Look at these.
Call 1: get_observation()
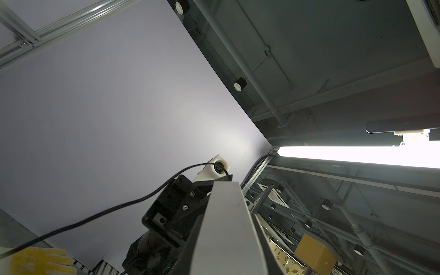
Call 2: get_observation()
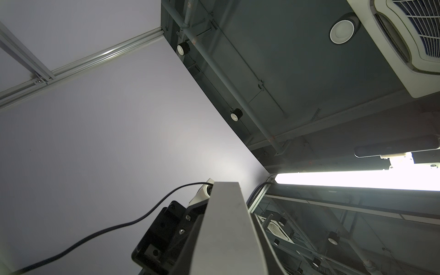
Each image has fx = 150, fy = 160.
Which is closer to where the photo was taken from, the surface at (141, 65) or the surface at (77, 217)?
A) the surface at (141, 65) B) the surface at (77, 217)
B)
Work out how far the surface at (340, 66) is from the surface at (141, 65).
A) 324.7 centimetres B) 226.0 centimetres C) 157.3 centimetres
B)
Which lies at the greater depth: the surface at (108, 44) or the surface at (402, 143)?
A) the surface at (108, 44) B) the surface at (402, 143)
A)
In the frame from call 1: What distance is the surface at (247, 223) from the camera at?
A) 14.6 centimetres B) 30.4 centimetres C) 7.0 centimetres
C)
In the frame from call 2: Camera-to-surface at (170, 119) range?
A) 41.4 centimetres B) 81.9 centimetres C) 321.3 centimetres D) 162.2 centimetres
B)
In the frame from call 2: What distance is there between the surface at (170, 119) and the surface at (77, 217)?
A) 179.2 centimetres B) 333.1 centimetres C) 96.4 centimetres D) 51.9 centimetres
D)
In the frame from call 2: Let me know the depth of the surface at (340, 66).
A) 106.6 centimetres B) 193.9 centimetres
B)
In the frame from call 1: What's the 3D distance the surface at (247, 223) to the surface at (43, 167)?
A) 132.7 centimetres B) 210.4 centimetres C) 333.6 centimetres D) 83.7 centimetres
D)
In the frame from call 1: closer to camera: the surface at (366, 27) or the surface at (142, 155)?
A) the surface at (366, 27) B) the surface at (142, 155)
B)
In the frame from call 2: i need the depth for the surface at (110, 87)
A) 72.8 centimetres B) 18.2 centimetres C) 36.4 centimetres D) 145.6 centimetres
A)
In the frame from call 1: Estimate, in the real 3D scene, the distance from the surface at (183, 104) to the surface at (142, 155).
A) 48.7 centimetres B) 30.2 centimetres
B)
